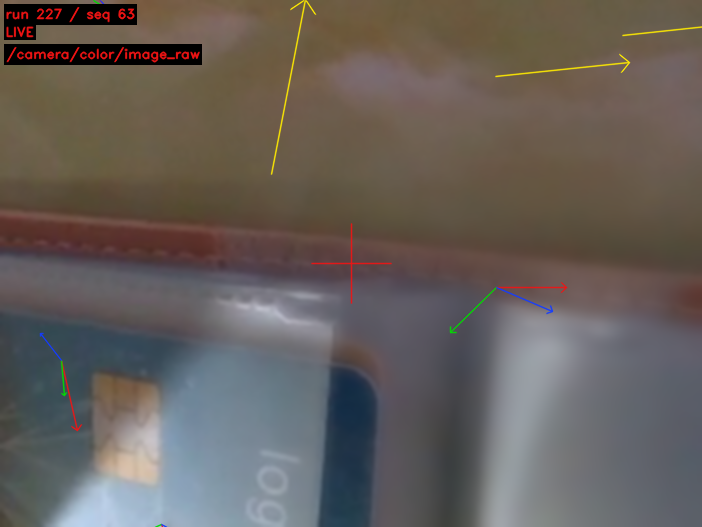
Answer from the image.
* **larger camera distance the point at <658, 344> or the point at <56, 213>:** point at <56, 213>
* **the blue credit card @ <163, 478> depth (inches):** 4.0
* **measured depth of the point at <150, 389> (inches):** 4.0
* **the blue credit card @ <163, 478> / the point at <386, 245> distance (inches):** 1.3
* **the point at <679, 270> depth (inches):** 3.7
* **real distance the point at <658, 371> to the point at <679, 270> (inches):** 0.4
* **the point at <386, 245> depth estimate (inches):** 4.0
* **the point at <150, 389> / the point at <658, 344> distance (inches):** 1.9
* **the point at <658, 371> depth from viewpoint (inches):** 3.5
